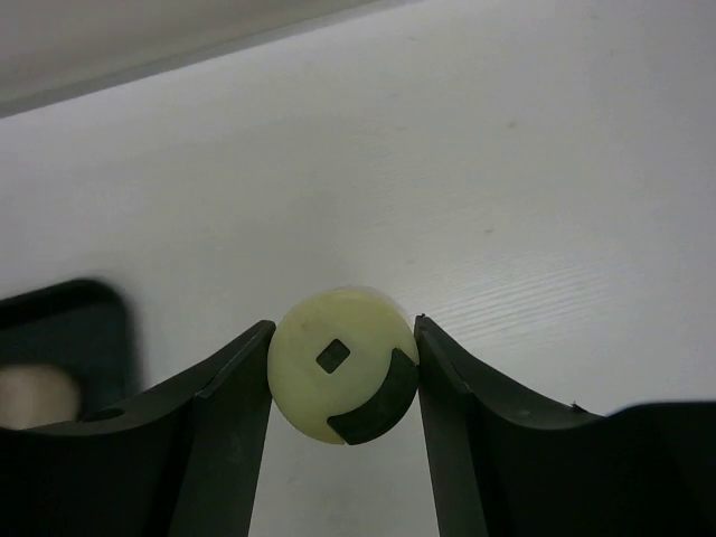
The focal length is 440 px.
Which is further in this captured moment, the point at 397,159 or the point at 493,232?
the point at 397,159

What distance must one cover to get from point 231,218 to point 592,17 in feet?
1.099

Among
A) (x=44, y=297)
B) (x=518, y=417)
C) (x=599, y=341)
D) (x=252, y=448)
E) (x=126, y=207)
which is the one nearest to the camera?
(x=518, y=417)

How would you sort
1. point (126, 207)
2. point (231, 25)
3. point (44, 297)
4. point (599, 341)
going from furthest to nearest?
1. point (231, 25)
2. point (126, 207)
3. point (44, 297)
4. point (599, 341)

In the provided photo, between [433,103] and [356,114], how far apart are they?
62 millimetres

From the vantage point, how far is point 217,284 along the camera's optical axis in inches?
13.11

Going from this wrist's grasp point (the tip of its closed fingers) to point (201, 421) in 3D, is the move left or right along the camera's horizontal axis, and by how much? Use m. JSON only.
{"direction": "left", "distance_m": 0.022}

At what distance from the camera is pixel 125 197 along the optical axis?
362mm

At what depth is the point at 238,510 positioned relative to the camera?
9.7cm

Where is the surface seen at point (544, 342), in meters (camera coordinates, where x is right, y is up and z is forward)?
(0.124, -0.047, 0.295)

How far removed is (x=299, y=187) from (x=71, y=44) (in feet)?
0.756

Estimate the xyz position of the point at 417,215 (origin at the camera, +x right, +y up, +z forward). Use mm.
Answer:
(43, 42, 328)

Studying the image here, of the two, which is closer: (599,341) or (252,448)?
(252,448)

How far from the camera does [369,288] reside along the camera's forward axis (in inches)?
12.55

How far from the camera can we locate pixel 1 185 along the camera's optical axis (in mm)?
379

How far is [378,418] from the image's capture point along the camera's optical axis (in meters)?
0.124

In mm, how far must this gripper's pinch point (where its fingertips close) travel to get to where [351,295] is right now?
21

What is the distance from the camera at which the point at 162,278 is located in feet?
1.114

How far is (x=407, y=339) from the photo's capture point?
0.126 m

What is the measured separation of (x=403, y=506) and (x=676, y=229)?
265 millimetres

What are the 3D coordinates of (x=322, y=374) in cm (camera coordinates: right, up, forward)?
(-1.1, -3.0, 12.8)

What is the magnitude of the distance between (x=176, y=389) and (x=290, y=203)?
10.55 inches

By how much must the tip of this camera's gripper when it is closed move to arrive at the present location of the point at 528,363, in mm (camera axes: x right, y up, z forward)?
(118, -41, 144)

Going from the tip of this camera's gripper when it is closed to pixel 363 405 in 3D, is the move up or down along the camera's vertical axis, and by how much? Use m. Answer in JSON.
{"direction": "down", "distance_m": 0.018}

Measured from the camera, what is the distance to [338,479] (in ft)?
0.947

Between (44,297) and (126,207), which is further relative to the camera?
(126,207)

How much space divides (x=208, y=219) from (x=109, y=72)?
0.596 ft
